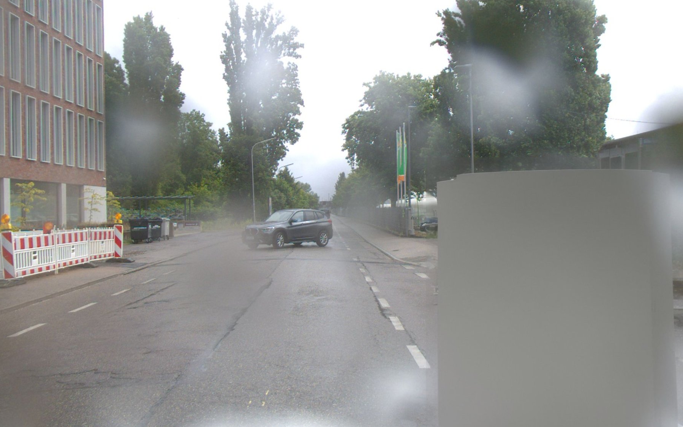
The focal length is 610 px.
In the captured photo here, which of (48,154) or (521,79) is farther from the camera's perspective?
(48,154)

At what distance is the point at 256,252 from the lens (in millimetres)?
20638

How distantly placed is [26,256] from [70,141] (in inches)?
849

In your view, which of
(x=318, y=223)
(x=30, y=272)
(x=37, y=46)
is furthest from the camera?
(x=37, y=46)

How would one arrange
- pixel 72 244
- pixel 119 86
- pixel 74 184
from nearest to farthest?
pixel 72 244
pixel 74 184
pixel 119 86

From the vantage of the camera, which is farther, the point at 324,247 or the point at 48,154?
the point at 48,154

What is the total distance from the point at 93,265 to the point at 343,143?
32057 millimetres

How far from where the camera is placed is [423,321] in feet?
26.6

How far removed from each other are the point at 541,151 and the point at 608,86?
332 cm

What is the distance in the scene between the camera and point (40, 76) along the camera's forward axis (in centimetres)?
3080

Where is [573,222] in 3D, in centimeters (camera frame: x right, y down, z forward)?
(848, 31, 2232)

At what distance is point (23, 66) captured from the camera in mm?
29411

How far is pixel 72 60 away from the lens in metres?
34.4

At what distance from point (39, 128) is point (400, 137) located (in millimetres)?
23371

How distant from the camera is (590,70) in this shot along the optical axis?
75.2ft

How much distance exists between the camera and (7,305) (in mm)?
10982

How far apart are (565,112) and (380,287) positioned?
1341 cm

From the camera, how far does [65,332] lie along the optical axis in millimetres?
7663

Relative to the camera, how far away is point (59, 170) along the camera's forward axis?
32857 mm

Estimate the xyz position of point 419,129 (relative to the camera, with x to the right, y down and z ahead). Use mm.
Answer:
(5913, -6071, 46554)

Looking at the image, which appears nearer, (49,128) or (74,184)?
(49,128)

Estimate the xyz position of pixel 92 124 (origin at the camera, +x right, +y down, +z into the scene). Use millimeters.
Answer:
(-14967, -5082, 37017)

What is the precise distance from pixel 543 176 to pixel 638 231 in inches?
190
